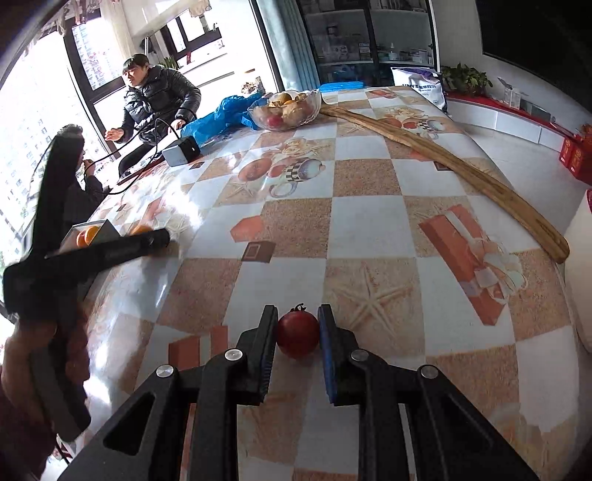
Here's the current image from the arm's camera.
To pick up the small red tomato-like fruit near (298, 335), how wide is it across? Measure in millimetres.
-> 23 millimetres
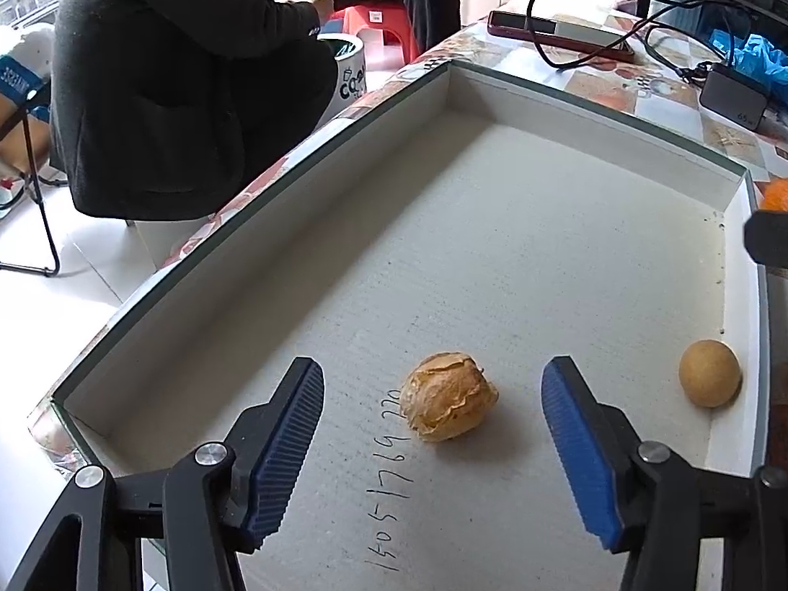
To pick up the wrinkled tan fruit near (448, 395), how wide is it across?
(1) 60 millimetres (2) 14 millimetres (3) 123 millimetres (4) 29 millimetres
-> 4
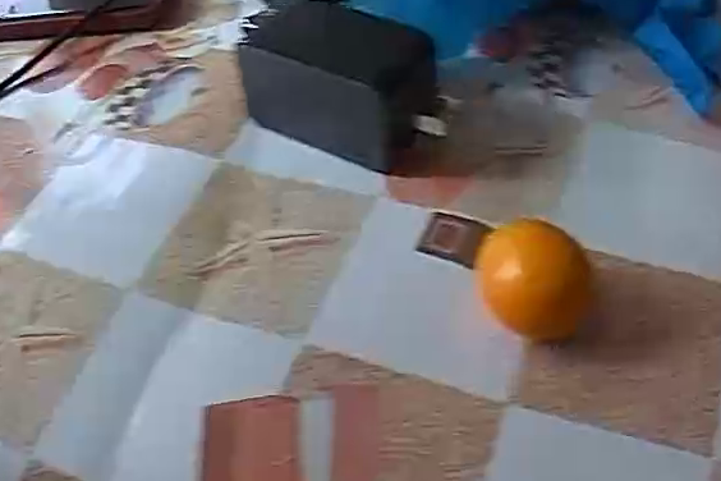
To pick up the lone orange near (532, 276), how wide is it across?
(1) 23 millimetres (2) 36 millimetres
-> 2
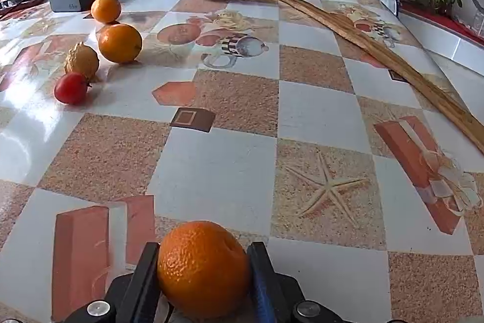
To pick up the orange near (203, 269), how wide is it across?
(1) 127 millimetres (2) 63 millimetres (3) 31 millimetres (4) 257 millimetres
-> 3
